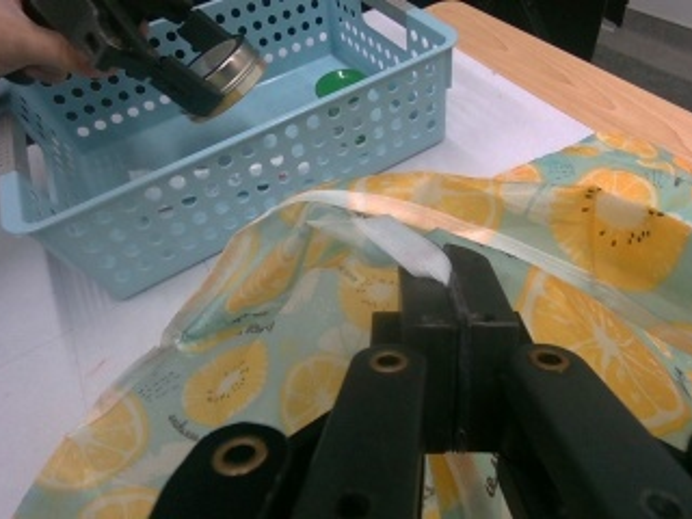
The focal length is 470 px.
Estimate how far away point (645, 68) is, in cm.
151.7
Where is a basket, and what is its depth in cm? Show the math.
Position in the image: (150, 182)
Endpoints: (1, 214), (454, 42)
Size in pixels = √((454 − 1)² + (214 − 42)²) = 485 px
True size ≈ 28.4 cm
Distance from the camera = focal length × true size ÷ size in pixels = 470 × 28.4 ÷ 485 = 27.5 cm
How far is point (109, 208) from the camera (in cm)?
25.8
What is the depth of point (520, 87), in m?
0.412
